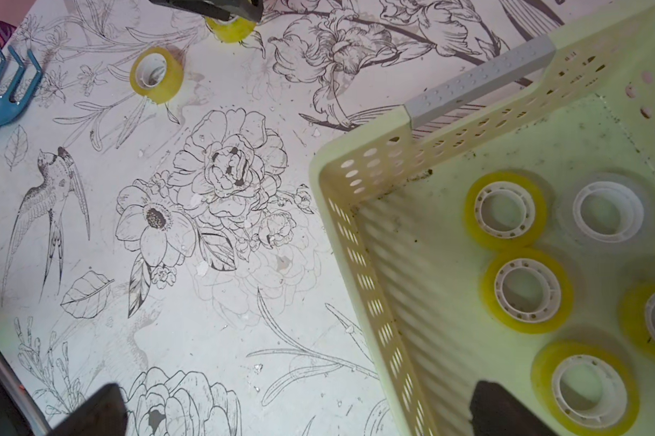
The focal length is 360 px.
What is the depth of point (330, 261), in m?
0.279
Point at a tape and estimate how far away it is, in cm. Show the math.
Position in the image: (605, 419)
Edges: (557, 421), (614, 356)
Size in the image = sqrt((614 - 557)^2 + (421 - 356)^2) = 86 px
Real size ≈ 4.8 cm
Depth = focal length * real size / size in the image = 360 * 4.8 / 86 = 20.1 cm
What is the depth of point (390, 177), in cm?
25.9
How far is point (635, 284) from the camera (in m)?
0.222
